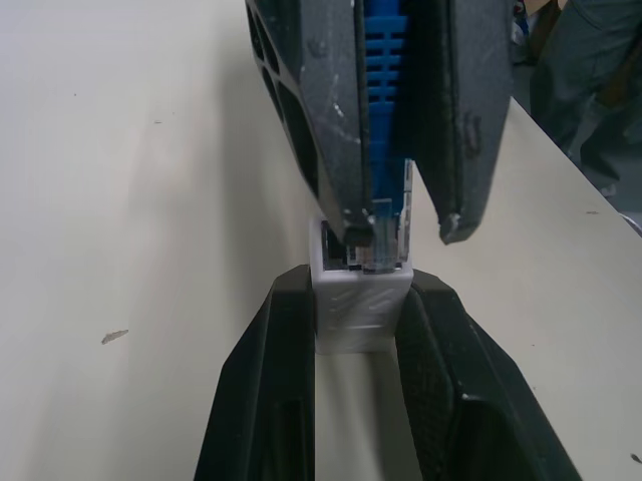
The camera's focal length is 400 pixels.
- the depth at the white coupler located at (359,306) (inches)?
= 3.3
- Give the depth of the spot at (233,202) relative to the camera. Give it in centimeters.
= 14.1
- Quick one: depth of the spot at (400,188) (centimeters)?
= 6.7
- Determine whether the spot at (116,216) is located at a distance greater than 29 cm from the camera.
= no
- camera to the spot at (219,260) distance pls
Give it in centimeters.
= 12.3
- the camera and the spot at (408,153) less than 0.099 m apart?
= yes
